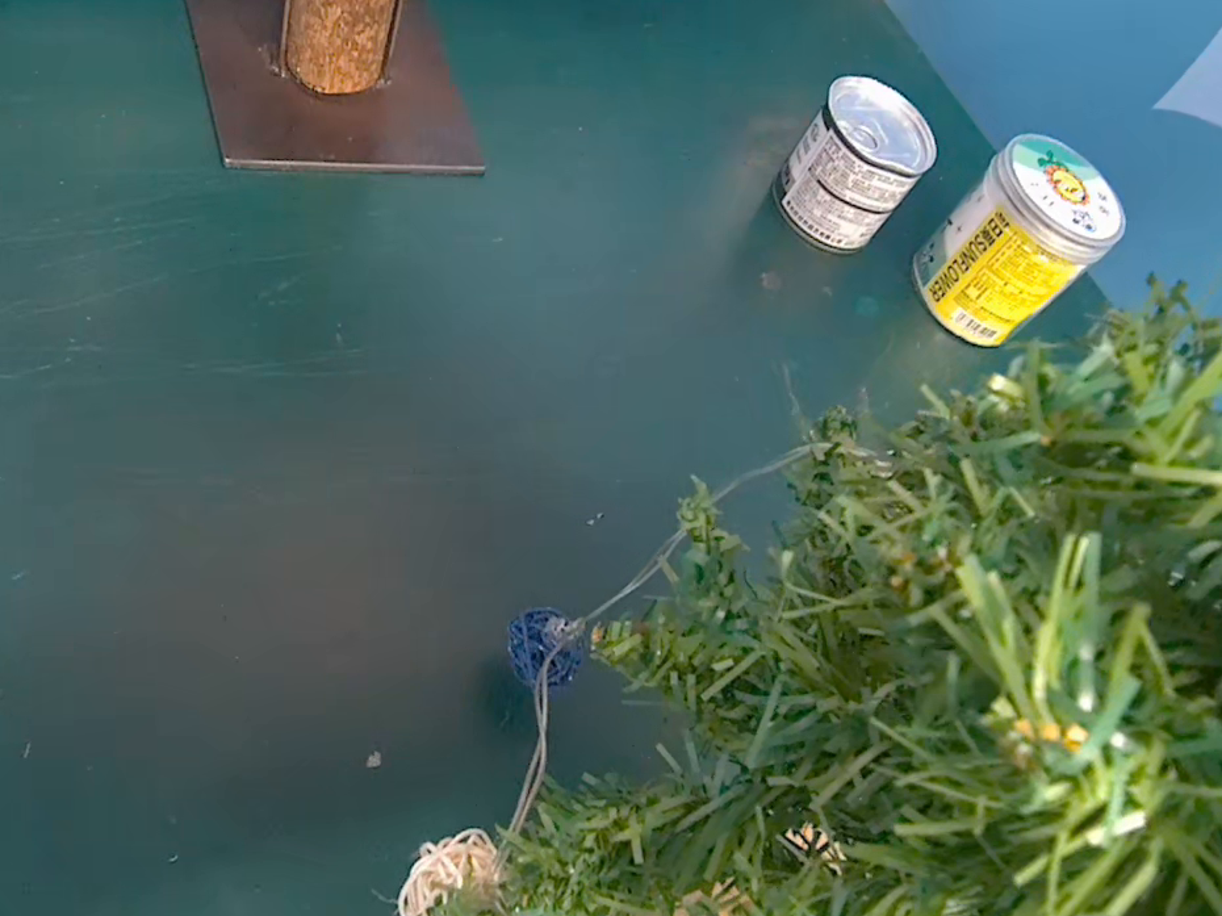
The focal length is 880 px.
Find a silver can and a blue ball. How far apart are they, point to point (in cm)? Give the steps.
Silver can: pixel (865, 151), depth ≈ 51.2 cm
Blue ball: pixel (540, 634), depth ≈ 37.0 cm
Offset across the image ≈ 31.6 cm
Depth offset = 51.2 − 37.0 = 14.2 cm
Total distance = √(offset across the image² + depth offset²) = √(31.6² + 14.2²) = 34.6 cm
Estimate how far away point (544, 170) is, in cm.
50.1
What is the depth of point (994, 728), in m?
0.12
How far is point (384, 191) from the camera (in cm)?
45.7
